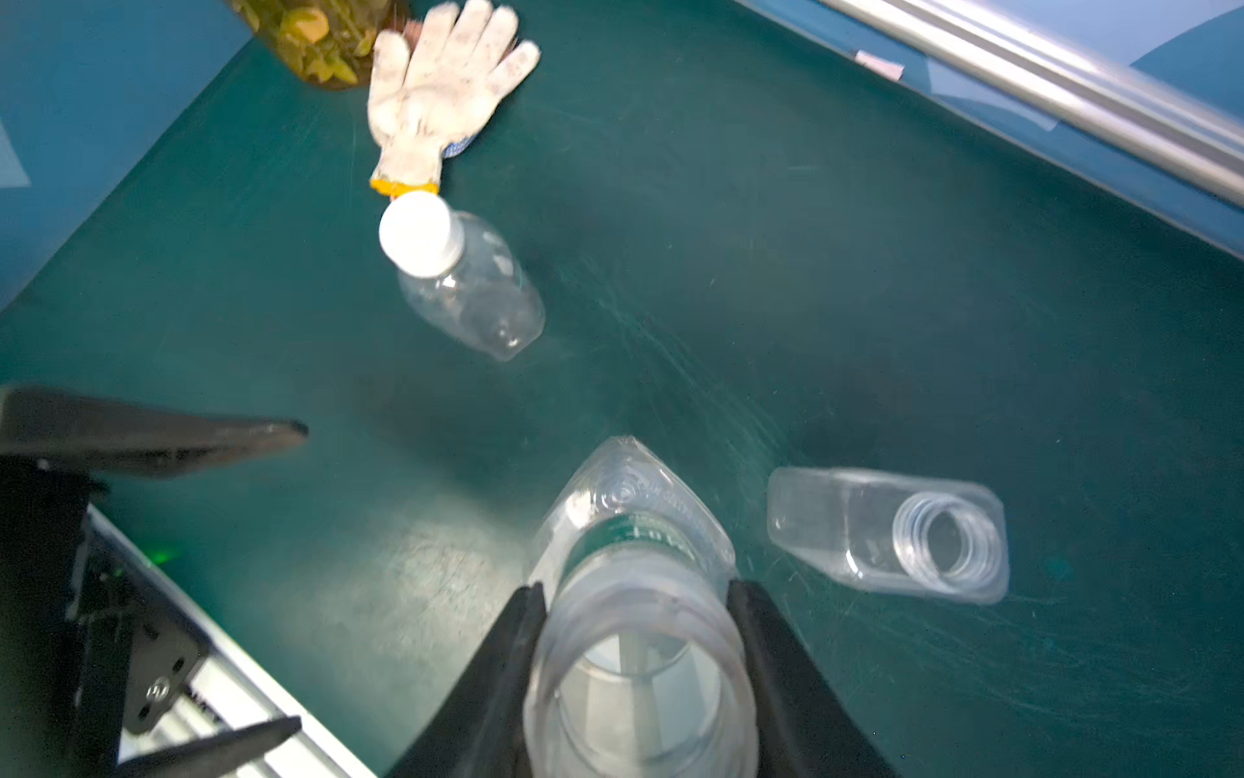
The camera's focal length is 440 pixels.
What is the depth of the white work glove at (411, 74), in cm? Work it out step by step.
Real span ≈ 13.4 cm
Edge pixels: (374, 45), (481, 128)
Span in pixels = √((481 − 374)² + (128 − 45)²) = 135 px
Depth = focal length × real span / span in pixels = 440 × 13.4 / 135 = 43.7 cm
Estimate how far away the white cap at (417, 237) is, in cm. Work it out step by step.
Real span ≈ 4.1 cm
Edge pixels: (392, 261), (449, 208)
Span in pixels = √((449 − 392)² + (261 − 208)²) = 78 px
Depth = focal length × real span / span in pixels = 440 × 4.1 / 78 = 23.1 cm
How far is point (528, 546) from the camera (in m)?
0.35
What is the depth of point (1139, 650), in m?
0.33
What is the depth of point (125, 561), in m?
0.35
